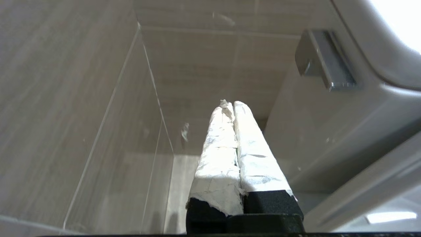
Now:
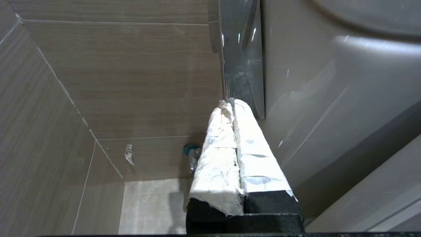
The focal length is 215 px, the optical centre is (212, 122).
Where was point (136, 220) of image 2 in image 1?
[183, 186]
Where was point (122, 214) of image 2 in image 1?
[170, 181]
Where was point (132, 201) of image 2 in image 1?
[178, 171]
